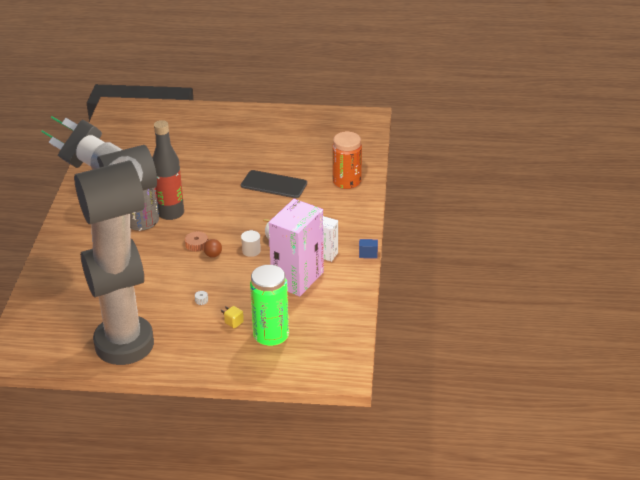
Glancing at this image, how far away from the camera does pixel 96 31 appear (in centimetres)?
476.4

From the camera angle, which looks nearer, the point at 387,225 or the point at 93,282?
the point at 93,282

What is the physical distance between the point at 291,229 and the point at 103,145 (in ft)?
1.33

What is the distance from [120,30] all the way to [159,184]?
2464 mm

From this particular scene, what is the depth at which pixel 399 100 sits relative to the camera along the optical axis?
4306 mm

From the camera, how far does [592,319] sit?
3.33 metres

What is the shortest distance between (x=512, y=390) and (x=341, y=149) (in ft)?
3.14

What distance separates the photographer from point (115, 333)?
7.049 ft

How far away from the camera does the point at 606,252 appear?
3.58 meters

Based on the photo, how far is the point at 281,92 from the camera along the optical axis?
171.68 inches

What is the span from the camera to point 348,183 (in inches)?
102.28

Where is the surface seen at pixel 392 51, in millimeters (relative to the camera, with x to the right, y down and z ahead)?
(292, -760, 4604)

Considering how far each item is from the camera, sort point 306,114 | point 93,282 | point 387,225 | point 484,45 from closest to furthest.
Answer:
1. point 93,282
2. point 306,114
3. point 387,225
4. point 484,45

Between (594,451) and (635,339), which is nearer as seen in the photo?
(594,451)

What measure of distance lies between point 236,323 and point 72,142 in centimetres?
49.1

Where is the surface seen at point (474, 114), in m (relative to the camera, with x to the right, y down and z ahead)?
(0.571, -0.464, 4.223)

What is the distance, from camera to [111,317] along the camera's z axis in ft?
6.97
